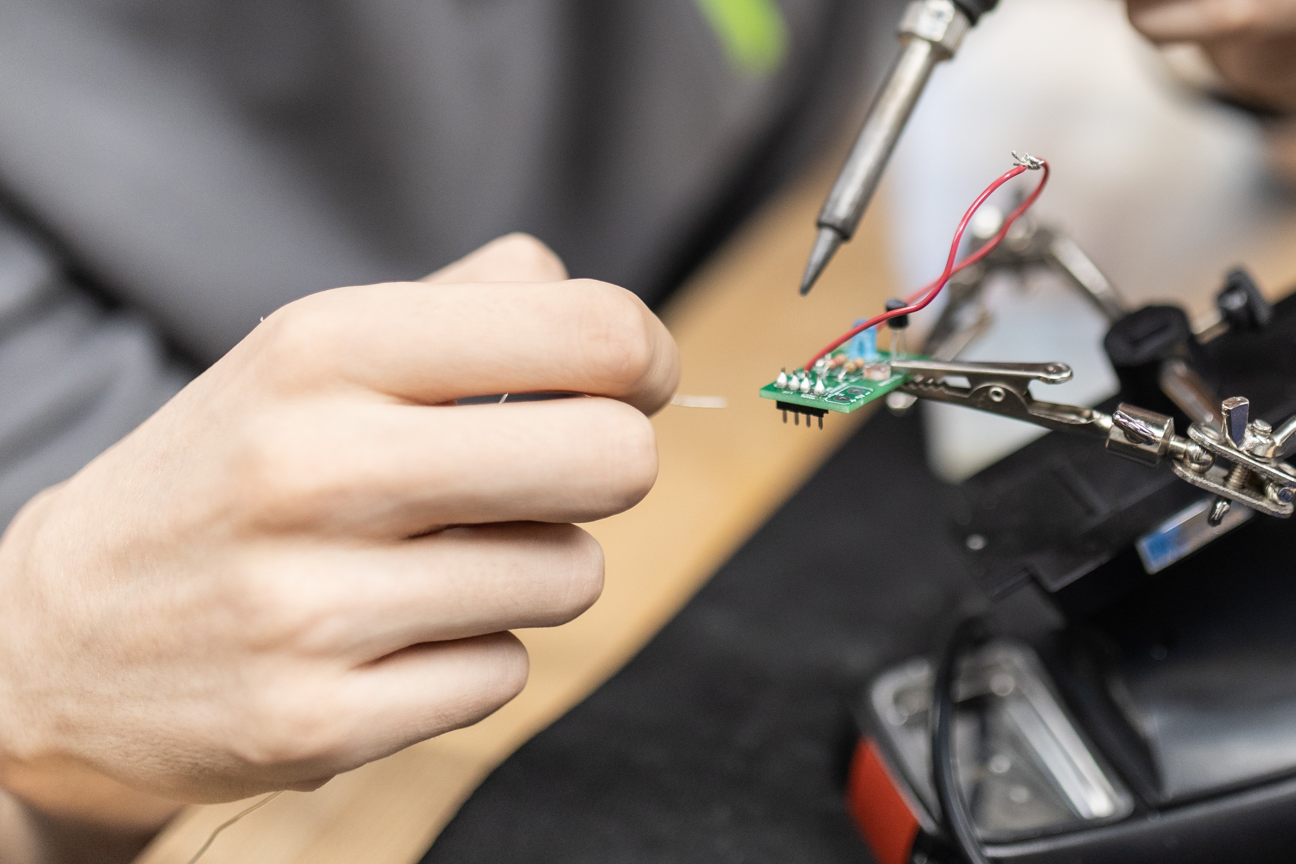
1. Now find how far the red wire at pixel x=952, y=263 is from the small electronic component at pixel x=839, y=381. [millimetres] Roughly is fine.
42
